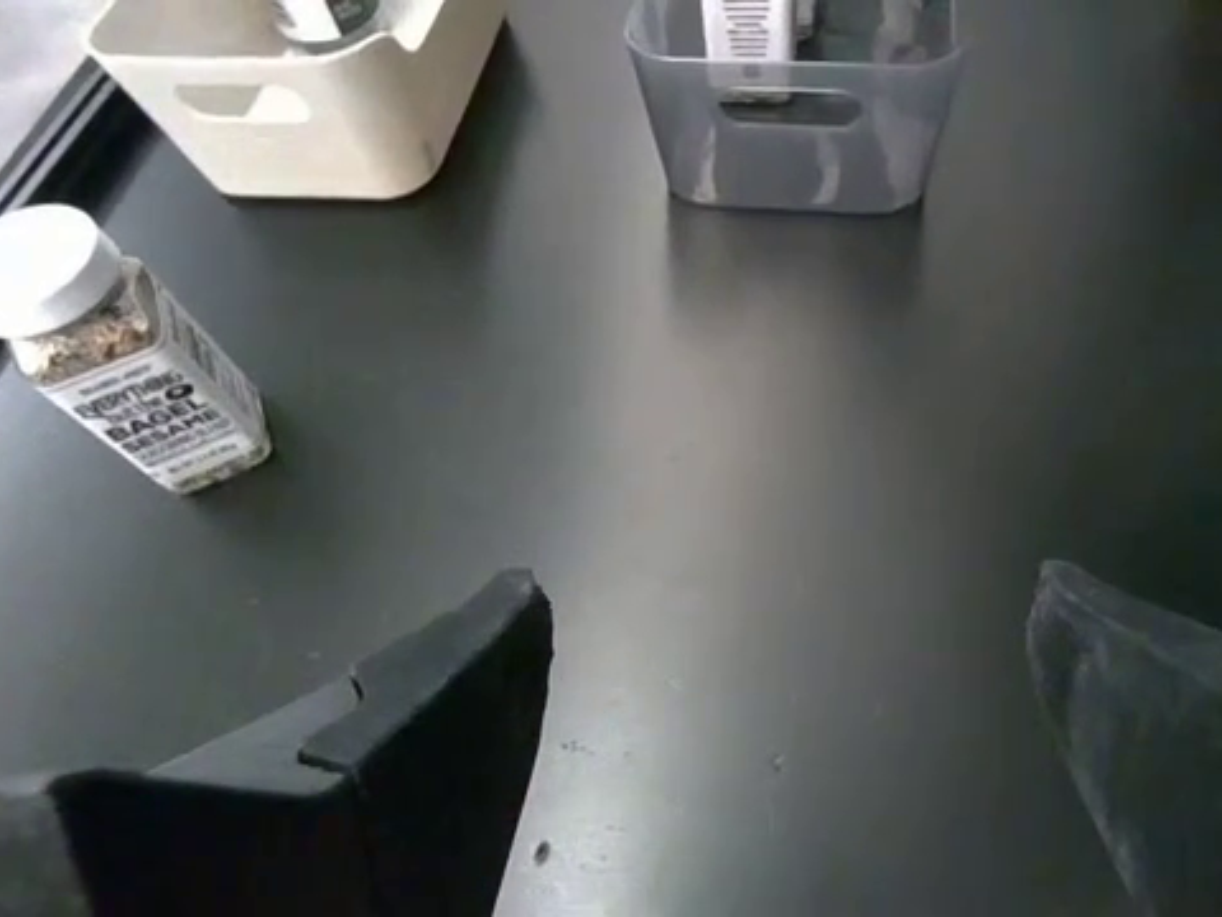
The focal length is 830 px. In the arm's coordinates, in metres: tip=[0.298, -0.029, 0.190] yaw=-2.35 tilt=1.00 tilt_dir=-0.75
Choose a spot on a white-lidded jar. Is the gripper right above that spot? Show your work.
White-lidded jar: at (108, 350)
Spot straight below the gripper: (778, 879)
Error right in the picture ≈ -0.213 m
Error up in the picture ≈ 0.143 m
Picture right, in the arm's axes = (cos(yaw), sin(yaw)) = (cos(-2.35), sin(-2.35)) = (-0.703, -0.711)
Picture up, in the arm's axes = (-sin(yaw), cos(yaw)) = (0.711, -0.703)
Move = error right × picture right + error up × picture up = -0.213 × (-0.703, -0.711) + 0.143 × (0.711, -0.703) = (0.251, 0.051) m
Target = tip + move = (0.298, -0.029) + (0.251, 0.051) = (0.549, 0.022) m
Distance to move = √(0.251² + 0.051²) = 0.256 m
Lined up (within 0.02 m)? 0.256 ≥ 0.02, so no
